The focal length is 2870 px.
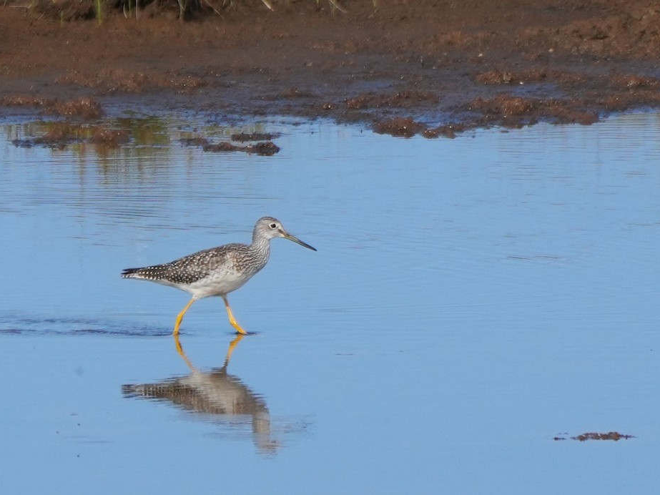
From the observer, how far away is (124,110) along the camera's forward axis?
33129 mm

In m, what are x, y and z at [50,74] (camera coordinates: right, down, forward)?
(-3.39, -2.09, 34.76)

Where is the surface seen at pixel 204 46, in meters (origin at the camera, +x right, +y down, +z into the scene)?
(-1.62, -2.60, 37.07)

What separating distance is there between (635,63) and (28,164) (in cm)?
1127

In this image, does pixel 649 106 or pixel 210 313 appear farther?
pixel 649 106

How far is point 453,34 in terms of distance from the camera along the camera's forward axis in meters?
37.7

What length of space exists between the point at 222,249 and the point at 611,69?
17.7 meters

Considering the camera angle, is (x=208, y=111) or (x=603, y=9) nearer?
(x=208, y=111)

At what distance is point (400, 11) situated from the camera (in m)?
39.6

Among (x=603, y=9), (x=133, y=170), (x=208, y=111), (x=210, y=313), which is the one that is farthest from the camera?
(x=603, y=9)

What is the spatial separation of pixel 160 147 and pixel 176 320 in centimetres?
1119

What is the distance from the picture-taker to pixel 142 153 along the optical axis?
29.2 metres

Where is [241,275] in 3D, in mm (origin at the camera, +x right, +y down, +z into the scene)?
(-592, 188, 19142)

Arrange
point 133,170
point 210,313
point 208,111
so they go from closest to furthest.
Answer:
point 210,313, point 133,170, point 208,111

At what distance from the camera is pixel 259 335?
59.2 ft

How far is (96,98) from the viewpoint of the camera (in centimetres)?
3357

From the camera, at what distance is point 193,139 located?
30378 millimetres

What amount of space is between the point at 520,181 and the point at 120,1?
39.6 ft

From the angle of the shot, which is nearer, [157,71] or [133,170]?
[133,170]

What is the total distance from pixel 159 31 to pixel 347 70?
288cm

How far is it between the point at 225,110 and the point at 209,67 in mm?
2723

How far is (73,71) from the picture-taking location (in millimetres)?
34818

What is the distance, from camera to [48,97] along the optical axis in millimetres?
33256
